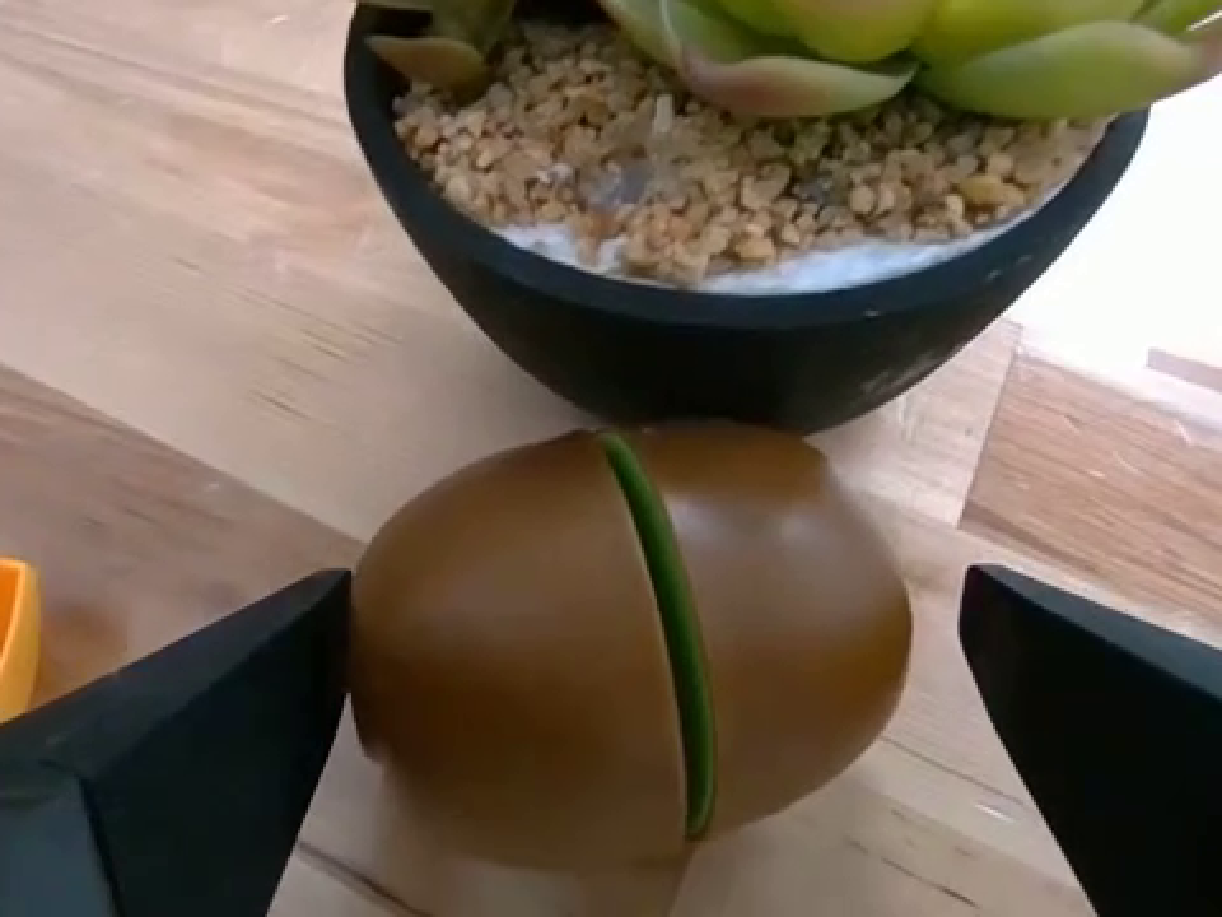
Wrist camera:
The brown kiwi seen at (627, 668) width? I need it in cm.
5.9 centimeters

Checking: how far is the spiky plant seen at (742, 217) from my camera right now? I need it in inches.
3.3 inches

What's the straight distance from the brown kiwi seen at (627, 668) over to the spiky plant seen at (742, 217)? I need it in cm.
4.7 centimeters

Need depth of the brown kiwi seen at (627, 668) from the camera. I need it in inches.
3.1 inches

